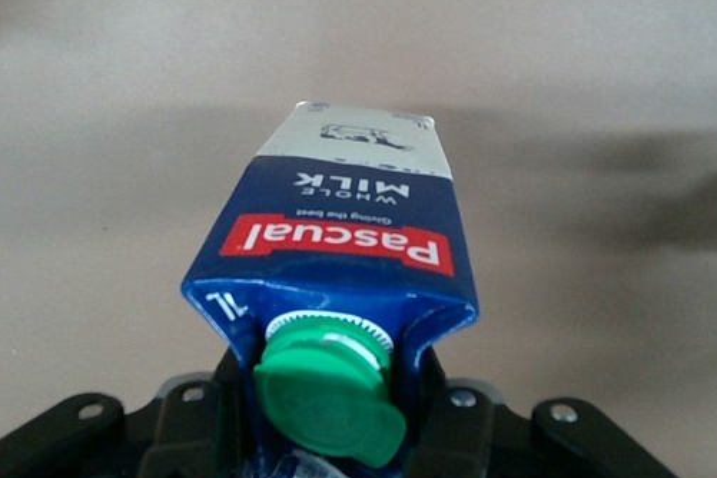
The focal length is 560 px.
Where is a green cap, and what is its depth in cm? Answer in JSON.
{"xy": [322, 372], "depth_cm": 12.0}
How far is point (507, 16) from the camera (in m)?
0.477
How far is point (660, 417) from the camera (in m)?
0.554
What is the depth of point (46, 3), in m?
0.468
